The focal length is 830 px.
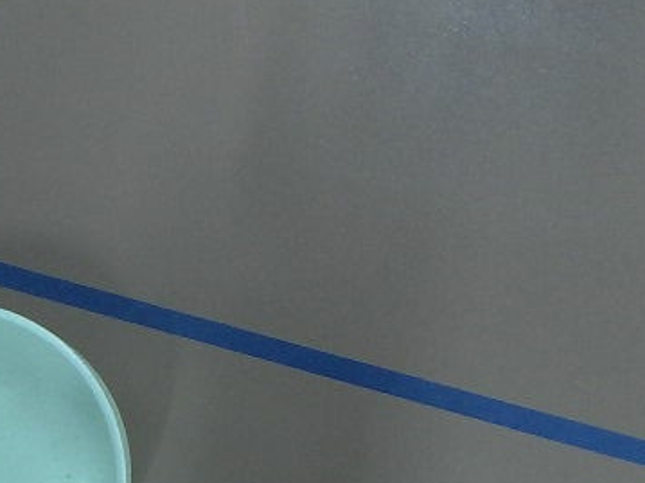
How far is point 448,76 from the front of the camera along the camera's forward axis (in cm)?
35.9

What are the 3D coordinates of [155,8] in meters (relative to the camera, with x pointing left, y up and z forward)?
(0.075, 0.104, 0.370)

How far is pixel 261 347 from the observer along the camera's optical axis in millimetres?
354

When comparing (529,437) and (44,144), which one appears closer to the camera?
(529,437)

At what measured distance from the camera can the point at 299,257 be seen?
35.7 centimetres

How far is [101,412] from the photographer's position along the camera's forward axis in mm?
331

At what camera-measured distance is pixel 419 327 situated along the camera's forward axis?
0.351 metres

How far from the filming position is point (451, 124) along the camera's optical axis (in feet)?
1.171

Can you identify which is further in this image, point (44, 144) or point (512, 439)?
point (44, 144)

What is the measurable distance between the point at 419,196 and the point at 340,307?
5.9cm

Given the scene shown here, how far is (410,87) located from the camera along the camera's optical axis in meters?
0.359

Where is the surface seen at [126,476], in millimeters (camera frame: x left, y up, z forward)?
(70, -85, 303)

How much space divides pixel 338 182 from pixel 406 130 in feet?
0.123

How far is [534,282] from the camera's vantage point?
349 mm

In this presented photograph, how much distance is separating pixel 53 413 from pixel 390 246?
15.7 centimetres

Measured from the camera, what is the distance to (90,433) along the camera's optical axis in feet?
1.127

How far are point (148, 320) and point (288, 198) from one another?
80 millimetres

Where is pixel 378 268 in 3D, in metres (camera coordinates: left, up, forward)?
(-0.024, -0.011, 0.354)

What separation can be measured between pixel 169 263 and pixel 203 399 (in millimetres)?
60

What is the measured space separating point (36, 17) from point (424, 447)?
25.5 centimetres
